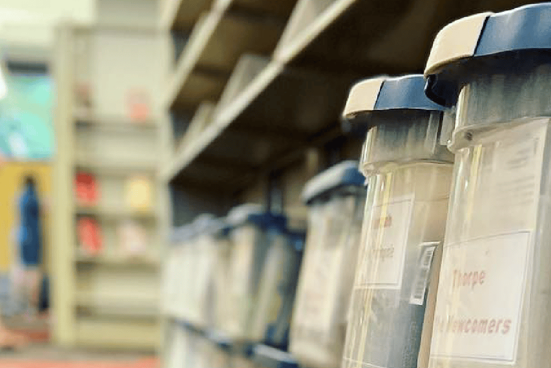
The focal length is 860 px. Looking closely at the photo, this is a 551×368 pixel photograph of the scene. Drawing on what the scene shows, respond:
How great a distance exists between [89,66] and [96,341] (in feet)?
6.38

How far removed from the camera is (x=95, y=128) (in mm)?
6245

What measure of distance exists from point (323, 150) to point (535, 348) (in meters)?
2.10

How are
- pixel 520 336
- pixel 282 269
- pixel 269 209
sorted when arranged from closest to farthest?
pixel 520 336 < pixel 282 269 < pixel 269 209

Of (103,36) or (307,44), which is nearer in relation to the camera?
(307,44)

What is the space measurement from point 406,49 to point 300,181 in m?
1.44

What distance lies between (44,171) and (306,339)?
1117 cm

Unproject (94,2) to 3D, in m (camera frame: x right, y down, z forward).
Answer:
(-1.78, -1.80, 8.80)

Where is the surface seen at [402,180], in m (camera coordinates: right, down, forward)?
(0.16, 0.00, 1.08)

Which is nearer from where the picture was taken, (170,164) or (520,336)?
(520,336)

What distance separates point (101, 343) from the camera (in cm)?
614

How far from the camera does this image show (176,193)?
4435mm

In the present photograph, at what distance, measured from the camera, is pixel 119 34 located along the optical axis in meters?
6.42

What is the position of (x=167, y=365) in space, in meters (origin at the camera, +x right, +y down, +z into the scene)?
(-0.49, 0.84, 4.06)

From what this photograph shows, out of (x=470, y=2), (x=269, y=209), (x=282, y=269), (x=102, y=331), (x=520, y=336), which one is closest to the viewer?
(x=520, y=336)

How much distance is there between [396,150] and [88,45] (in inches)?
217

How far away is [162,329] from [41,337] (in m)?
2.88

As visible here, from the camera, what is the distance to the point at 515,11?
2.55 ft

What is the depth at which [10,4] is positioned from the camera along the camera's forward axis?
32.2 feet

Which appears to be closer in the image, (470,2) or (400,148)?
(400,148)

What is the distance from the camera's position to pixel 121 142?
20.6 ft

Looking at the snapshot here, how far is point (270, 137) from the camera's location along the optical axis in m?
2.91

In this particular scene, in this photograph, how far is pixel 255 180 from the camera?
12.6 feet
